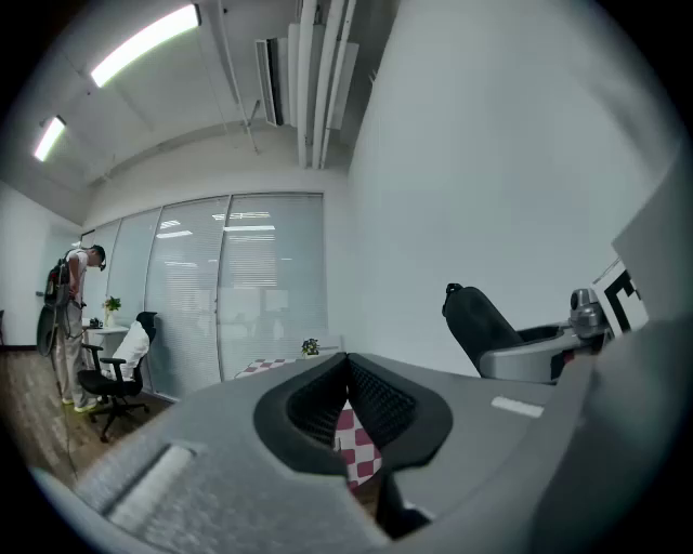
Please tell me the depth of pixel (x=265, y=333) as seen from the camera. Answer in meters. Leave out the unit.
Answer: 1.403
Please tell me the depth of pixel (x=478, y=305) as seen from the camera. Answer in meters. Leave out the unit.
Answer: 0.152
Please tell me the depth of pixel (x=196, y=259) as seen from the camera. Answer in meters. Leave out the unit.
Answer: 1.376
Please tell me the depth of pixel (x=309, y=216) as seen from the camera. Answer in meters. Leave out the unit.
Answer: 1.688
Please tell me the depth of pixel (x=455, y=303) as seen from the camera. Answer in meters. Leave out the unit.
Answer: 0.171
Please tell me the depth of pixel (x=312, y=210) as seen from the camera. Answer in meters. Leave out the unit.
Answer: 1.710
